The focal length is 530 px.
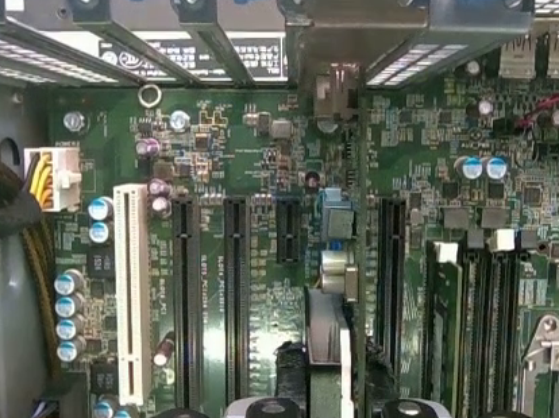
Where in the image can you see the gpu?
[328,406]

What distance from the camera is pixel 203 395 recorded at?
22.2 cm

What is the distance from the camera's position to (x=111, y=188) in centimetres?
21.3

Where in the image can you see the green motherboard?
[273,165]

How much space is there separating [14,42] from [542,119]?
183mm

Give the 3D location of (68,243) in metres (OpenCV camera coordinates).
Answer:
(-0.085, 0.014, 0.216)

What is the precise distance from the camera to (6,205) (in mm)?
165

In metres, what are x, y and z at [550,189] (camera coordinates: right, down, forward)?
(0.109, -0.008, 0.209)

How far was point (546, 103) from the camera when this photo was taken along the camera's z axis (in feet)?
0.566

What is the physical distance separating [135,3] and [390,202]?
0.442ft

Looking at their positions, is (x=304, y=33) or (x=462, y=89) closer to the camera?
(x=304, y=33)

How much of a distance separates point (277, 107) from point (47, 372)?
0.147 metres

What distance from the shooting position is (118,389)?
0.220m

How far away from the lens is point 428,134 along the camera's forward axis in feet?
0.684

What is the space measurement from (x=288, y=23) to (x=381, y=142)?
0.367ft

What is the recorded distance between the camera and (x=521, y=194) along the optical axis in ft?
0.689

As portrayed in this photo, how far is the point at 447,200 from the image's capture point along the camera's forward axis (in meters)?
0.211

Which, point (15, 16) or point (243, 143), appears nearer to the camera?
point (15, 16)
